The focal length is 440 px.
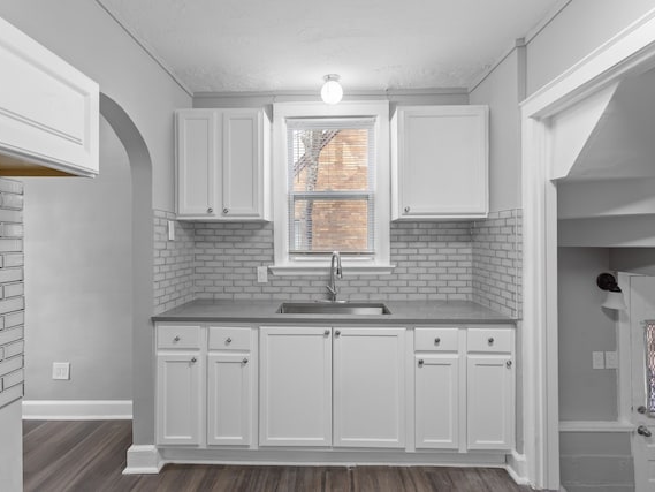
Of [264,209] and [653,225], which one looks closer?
[653,225]

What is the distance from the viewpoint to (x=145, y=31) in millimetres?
2486

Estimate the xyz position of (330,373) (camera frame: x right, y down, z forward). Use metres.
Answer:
(0.02, 0.80, 2.73)

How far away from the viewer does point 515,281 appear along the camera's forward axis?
267 cm

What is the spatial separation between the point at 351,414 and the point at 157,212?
1.78 m

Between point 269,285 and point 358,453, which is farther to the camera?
point 269,285

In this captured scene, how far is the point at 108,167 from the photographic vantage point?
342cm

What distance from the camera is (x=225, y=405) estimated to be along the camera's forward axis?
2.74 metres

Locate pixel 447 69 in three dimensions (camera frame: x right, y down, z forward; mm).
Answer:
(831, -1224, 3055)

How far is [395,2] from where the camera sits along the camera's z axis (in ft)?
7.28

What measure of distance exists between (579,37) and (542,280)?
124 centimetres

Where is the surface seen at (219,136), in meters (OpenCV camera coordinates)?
(-0.77, -0.78, 3.11)

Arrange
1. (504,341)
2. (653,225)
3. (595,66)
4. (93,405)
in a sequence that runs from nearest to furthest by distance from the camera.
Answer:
1. (595,66)
2. (653,225)
3. (504,341)
4. (93,405)

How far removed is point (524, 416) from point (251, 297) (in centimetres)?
206

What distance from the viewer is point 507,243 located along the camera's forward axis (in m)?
2.79

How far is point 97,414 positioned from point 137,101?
2453mm

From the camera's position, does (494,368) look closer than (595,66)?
No

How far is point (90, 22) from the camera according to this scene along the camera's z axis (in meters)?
2.08

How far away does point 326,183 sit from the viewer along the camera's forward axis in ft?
11.5

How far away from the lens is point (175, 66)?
116 inches

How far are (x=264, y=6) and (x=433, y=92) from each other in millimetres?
1630

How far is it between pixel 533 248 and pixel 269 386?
1.78 m

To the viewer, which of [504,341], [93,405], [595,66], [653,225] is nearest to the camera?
[595,66]
